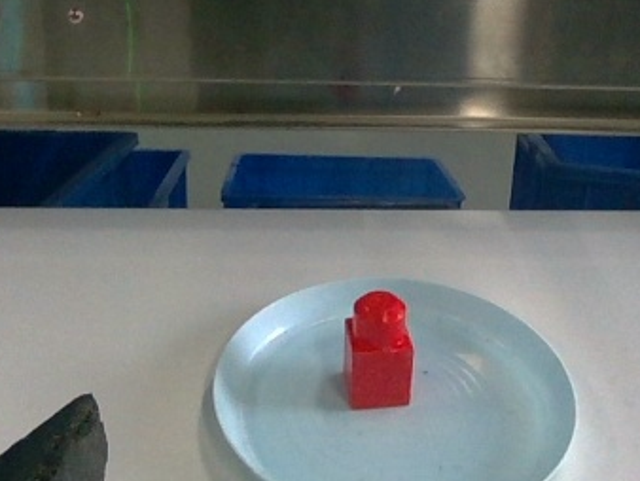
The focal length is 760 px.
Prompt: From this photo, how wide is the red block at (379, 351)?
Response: 0.032 meters

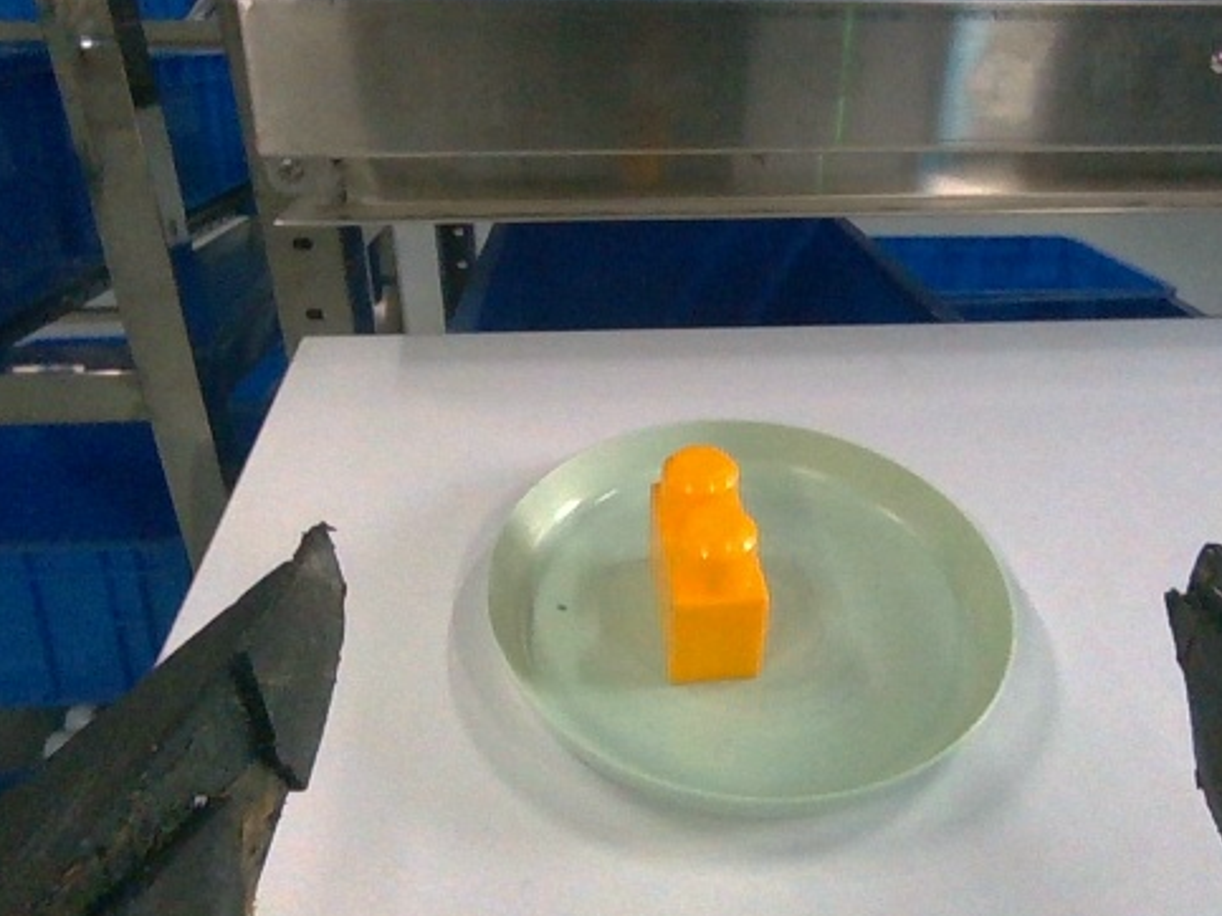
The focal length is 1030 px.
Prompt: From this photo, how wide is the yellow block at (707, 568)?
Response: 0.036 meters

